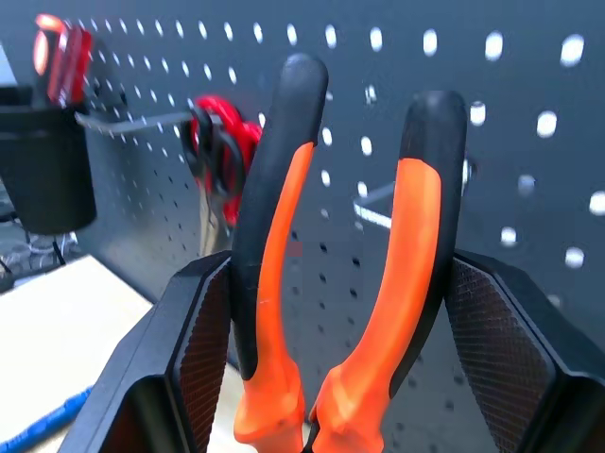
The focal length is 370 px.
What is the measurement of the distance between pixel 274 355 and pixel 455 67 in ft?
0.410

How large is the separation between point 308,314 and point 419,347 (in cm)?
17.7

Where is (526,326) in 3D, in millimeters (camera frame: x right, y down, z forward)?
(40, 17, 65)

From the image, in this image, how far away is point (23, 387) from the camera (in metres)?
0.368

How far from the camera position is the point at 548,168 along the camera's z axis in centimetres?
13.5

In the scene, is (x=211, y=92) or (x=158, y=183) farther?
(x=158, y=183)

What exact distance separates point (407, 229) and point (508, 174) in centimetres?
8.6

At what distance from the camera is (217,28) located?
210 mm

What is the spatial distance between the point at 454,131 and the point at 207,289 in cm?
6.6

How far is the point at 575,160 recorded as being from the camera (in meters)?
0.129

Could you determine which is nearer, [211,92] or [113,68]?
[211,92]

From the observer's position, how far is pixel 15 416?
13.54 inches

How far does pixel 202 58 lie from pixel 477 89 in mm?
163

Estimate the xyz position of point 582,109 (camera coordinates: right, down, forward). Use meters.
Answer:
(0.095, -0.039, 0.123)

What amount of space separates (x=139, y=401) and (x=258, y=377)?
0.038m

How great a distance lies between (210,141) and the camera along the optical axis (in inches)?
9.04

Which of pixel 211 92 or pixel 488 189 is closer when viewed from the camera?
pixel 488 189

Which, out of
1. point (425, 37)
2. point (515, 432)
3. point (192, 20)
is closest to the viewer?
point (515, 432)

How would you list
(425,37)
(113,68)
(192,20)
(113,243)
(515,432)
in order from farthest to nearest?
(113,243), (113,68), (192,20), (425,37), (515,432)

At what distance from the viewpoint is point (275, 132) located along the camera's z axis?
88 mm

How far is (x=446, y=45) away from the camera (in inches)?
5.56

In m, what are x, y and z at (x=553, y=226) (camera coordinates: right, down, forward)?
(0.098, 0.000, 0.142)

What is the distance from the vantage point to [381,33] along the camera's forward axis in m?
0.155
